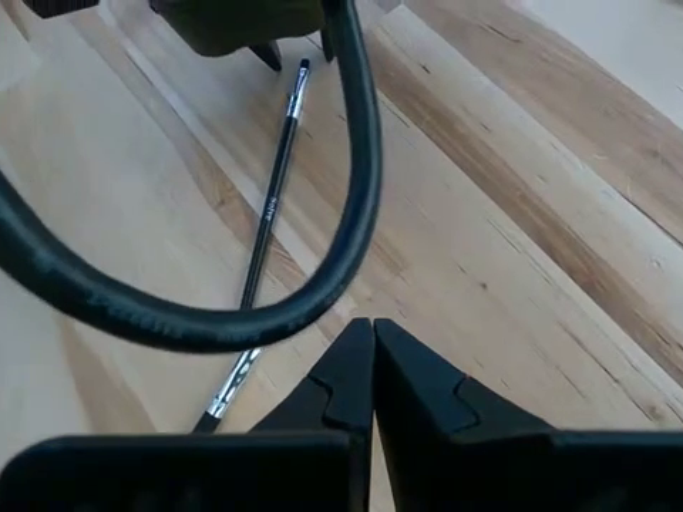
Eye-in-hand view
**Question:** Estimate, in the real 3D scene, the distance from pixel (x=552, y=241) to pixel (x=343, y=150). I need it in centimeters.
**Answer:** 10.4 cm

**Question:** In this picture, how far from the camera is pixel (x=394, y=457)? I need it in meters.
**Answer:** 0.083 m

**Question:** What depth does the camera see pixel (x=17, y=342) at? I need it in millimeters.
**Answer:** 212 mm

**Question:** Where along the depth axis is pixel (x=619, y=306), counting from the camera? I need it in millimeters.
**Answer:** 191 mm

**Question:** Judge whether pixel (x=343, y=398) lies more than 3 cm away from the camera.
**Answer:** yep

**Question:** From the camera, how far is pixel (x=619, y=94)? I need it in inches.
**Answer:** 8.6 in

